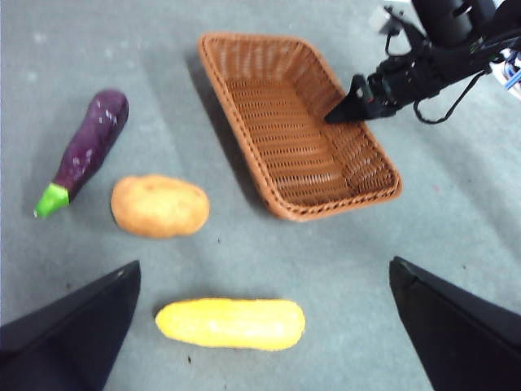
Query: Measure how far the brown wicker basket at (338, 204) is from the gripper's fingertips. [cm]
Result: 29 cm.
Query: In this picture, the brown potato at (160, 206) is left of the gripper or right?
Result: I'd say left.
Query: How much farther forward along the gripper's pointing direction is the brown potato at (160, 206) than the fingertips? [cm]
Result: Approximately 20 cm.
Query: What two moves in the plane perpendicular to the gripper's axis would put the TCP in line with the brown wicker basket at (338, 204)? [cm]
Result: You'd move 8 cm to the right and 8 cm down.
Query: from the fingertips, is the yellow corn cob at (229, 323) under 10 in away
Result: Yes.
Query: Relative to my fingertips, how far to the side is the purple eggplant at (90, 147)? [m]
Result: Looks like 0.18 m to the left.
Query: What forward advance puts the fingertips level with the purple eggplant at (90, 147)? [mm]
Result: 249 mm in the pointing direction.
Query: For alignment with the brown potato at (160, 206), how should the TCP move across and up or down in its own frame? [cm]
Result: The in-plane displacement from the gripper axis to the brown potato at (160, 206) amounts to 10 cm to the left and 6 cm down.
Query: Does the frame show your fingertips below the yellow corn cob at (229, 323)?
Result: No.
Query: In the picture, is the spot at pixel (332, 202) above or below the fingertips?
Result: The spot at pixel (332, 202) appears above the fingertips in the picture.
